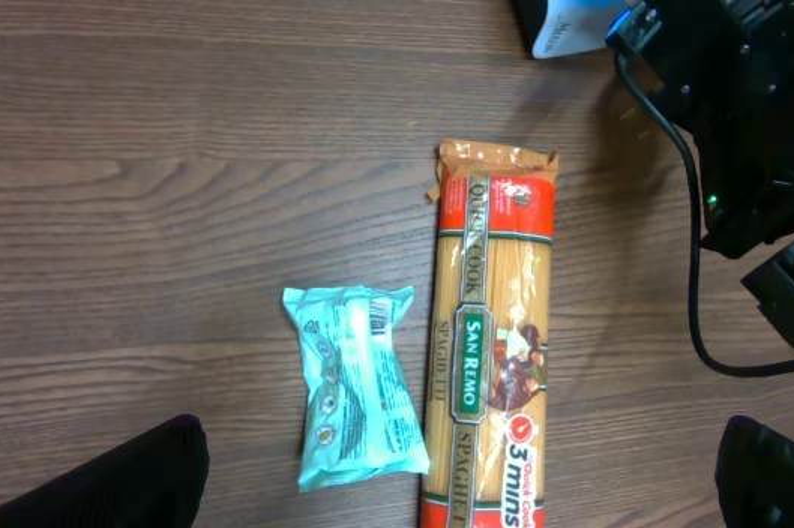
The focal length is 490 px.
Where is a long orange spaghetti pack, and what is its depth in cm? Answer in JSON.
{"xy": [484, 485], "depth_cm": 31.2}
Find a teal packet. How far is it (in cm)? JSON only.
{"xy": [363, 429], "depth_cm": 30.6}
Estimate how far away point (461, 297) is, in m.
0.34
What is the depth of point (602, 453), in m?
0.38
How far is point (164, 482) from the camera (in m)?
0.08
